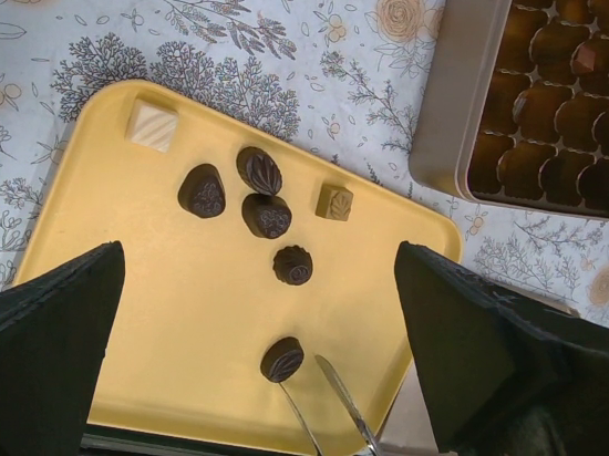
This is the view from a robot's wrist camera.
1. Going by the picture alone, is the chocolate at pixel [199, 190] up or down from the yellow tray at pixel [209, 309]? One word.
up
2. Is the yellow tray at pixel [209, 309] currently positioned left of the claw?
yep
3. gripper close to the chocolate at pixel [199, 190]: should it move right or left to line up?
left
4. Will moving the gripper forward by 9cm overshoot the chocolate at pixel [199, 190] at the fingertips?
nope
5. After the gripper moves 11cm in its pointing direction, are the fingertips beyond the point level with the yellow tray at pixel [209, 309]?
yep
